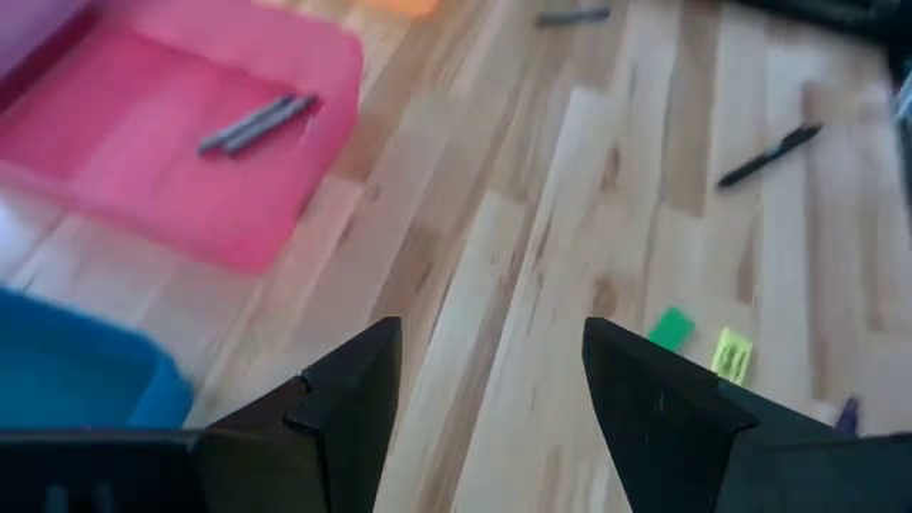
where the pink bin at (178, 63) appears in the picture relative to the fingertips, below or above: above
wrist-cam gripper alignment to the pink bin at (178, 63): 0.25 metres to the left, 0.08 metres up
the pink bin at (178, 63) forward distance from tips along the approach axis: 0.32 metres
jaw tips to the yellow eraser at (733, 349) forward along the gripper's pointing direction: 0.19 metres
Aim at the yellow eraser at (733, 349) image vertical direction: down
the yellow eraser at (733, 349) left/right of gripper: right
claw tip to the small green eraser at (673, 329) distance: 0.26 metres
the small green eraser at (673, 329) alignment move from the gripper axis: 0.14 metres to the right, 0.10 metres down
